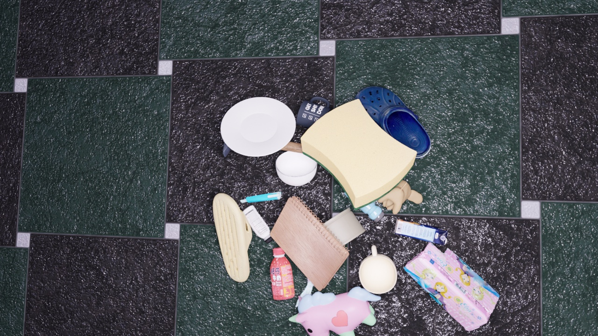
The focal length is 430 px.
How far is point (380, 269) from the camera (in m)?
1.080
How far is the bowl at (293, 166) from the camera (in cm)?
118.7
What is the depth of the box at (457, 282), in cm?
113.1
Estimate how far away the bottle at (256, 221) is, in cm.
121.6
